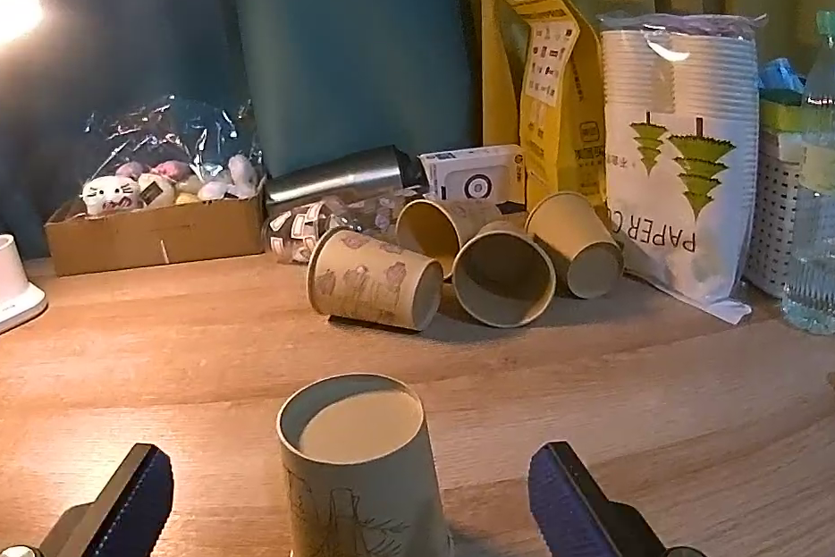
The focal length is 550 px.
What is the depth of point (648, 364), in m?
0.328
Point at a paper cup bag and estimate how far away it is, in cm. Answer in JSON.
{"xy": [681, 162], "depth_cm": 35.5}
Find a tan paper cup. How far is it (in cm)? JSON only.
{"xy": [364, 506], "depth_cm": 17.9}
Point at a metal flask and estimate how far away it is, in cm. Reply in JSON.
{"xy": [341, 171], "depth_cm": 59.7}
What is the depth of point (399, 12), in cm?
55.0
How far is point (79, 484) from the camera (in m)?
0.284
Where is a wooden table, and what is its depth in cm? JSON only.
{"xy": [198, 358], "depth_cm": 40.5}
